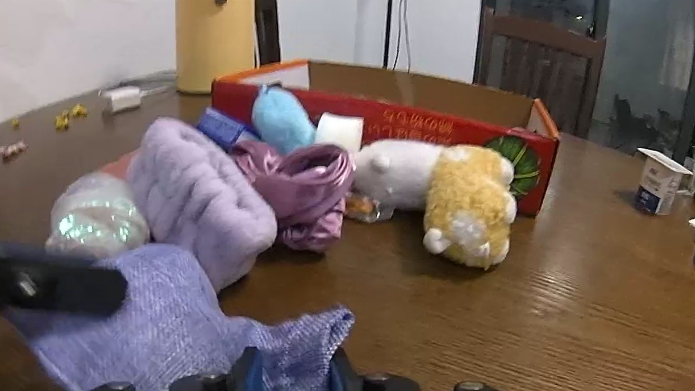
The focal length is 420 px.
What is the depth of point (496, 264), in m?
0.257
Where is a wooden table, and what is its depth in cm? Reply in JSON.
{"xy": [549, 303], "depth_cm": 22.3}
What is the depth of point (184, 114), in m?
0.548
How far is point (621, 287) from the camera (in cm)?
23.6
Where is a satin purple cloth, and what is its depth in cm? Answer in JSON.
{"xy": [311, 195], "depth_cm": 23.3}
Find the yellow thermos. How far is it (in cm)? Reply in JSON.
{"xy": [211, 13], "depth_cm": 58.8}
